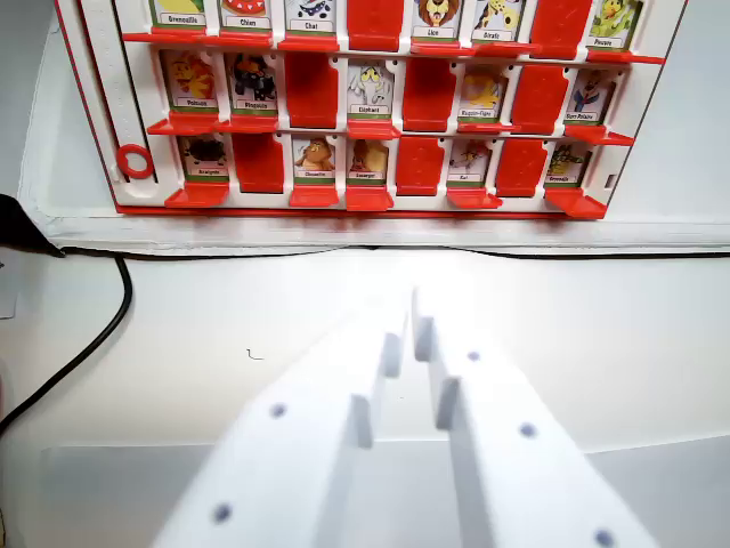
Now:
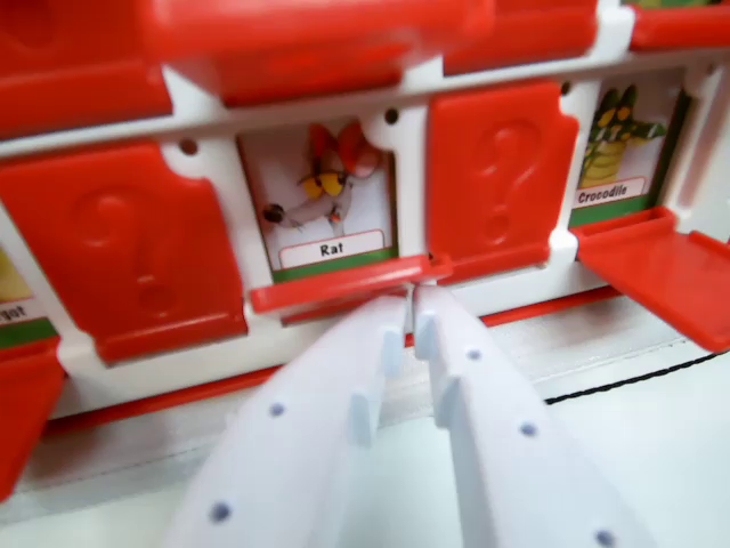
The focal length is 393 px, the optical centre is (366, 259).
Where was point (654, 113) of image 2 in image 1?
[579, 154]
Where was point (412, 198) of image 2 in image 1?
[495, 164]
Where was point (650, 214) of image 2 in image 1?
[575, 188]
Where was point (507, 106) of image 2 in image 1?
[527, 143]
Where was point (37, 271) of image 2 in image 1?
[395, 163]
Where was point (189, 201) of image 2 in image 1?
[439, 152]
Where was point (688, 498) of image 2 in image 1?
[575, 305]
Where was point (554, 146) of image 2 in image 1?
[540, 157]
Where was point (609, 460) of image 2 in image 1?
[546, 284]
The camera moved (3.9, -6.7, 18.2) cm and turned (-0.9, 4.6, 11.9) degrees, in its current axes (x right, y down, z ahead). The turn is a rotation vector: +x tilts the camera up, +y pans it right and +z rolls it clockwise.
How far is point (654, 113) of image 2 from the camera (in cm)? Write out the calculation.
Same point in image 1: (579, 154)
Lens distortion: small
With the camera's turn undone = (579, 154) rotated by (0.9, -4.6, -11.9) degrees = (515, 114)
Shift in x = 515 - 654 = -139 px
Pixels from centre = 515 - 366 = 149 px
Depth = (focal length * move right - pixels from centre * move ahead) / shift = (393 * 3.9 - 149 * 18.2) / (-139) = (1532.7 - 2711.8) / (-139) = -1179.1 / (-139) = 8.5 cm
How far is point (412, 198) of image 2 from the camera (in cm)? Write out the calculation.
Same point in image 1: (495, 164)
Lens distortion: small
With the camera's turn undone = (495, 164) rotated by (0.9, -4.6, -11.9) degrees = (439, 139)
Shift in y = 139 - 198 = -59 px
Pixels from centre = 139 - 259 = -120 px
Depth = (focal length * move down - pixels from centre * move ahead) / shift = (393 * (-6.7) - (-120) * 18.2) / (-59) = (-2633.1 - (-2184)) / (-59) = -449.1 / (-59) = 7.6 cm
